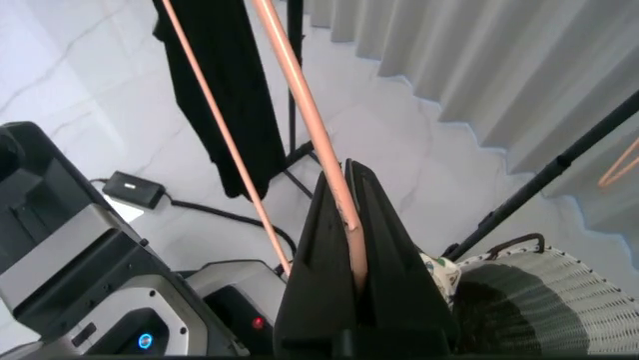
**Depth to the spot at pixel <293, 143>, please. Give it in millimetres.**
1313 mm

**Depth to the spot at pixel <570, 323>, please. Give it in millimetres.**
860 mm

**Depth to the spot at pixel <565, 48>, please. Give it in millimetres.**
1070 mm

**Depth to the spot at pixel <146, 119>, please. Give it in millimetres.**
1459 mm

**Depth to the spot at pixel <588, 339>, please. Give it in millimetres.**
814 mm

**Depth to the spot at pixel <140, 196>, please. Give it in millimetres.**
1213 mm

